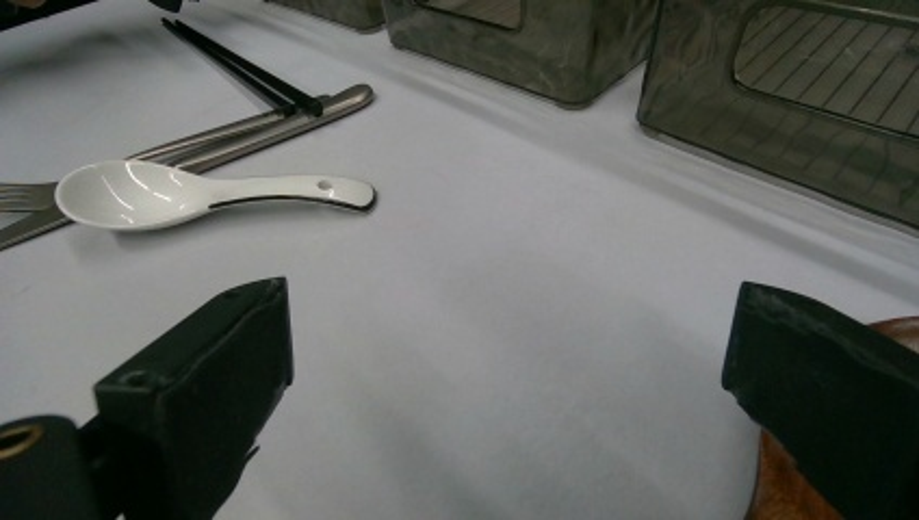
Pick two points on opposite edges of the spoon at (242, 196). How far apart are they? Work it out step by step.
True size: about 13.3 cm
Opposite edges: (55, 196), (373, 196)
Apparent size = 373 - 55 = 318 px
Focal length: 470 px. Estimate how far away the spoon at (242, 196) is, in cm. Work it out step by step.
Distance from the camera = focal length * true size / apparent size = 470 * 13.3 / 318 = 19.7 cm
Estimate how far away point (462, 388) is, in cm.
14.1
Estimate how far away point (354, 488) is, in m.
0.126
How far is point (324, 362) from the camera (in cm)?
15.3
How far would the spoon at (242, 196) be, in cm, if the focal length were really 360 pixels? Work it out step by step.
Distance from the camera = focal length * true size / apparent size = 360 * 13.3 / 318 = 15.1 cm
